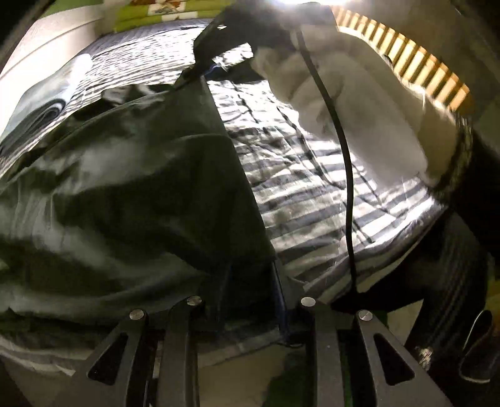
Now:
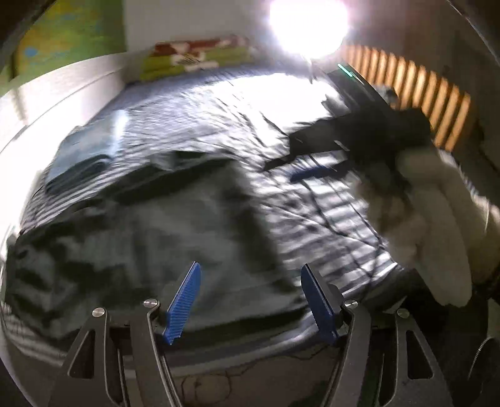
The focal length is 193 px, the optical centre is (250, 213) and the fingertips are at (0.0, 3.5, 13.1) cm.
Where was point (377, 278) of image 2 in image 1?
[377, 245]
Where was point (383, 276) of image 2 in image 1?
[385, 243]
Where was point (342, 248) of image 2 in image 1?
[338, 203]
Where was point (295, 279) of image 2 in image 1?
[274, 241]
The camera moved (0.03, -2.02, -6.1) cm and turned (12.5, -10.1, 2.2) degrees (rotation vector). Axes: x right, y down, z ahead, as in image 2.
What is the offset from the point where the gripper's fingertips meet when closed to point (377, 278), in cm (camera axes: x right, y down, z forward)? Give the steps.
In image 1: (377, 245)
Lens distortion: large, but it mostly cancels out here
With the camera's turn undone = (377, 245) rotated by (-12.5, 10.1, -2.2) degrees = (447, 293)
Parallax in x = 447 - 377 = 70 px
Pixels from centre = 447 - 250 = 197 px
Depth = (focal length · move right - pixels from centre · move ahead) / parallax = (193 · 0.03 - 197 · (-6.1)) / 70 = (5.79 - (-1201.7)) / 70 = 1207.49 / 70 = 17.2 cm
Right of the camera ≈ 14.2 cm
Down from the camera ≈ 7.3 cm
From the fingertips = (right, down, depth) - fingertips = (14.2, 7.3, 17.2) - (0.0, 3.5, 13.1) = (14.2, 3.8, 4.1) cm
Is that point where the fingertips would close? no
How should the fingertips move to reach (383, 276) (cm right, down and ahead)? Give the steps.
In image 1: (385, 243)
Lens distortion: large, but it mostly cancels out here
With the camera's turn undone = (385, 243) rotated by (-12.5, 10.1, -2.2) degrees = (458, 290)
Parallax in x = 458 - 383 = 75 px
Pixels from centre = 458 - 250 = 208 px
Depth = (focal length · move right - pixels from centre · move ahead) / parallax = (193 · 0.03 - 208 · (-6.1)) / 75 = (5.79 - (-1268.8)) / 75 = 1274.59 / 75 = 17.0 cm
Right of the camera ≈ 15.0 cm
Down from the camera ≈ 7.1 cm
From the fingertips = (right, down, depth) - fingertips = (15.0, 7.1, 17.0) - (0.0, 3.5, 13.1) = (15.0, 3.6, 3.9) cm
Is that point where the fingertips would close? no
